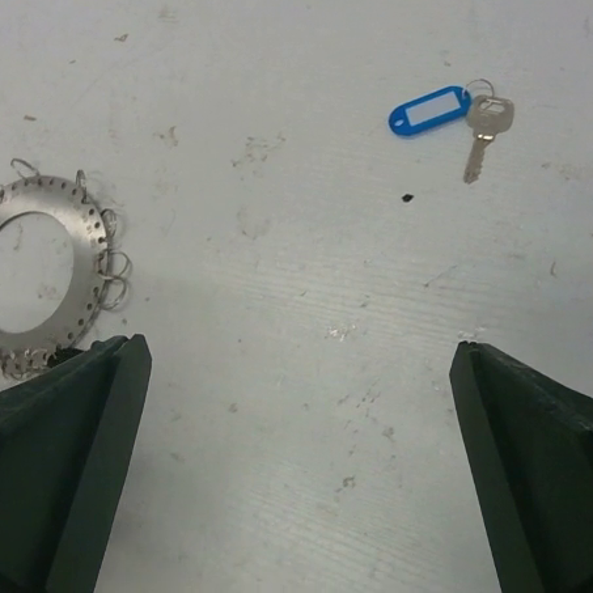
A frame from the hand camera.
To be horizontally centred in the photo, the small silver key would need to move left.
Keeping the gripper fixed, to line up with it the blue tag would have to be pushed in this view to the left.
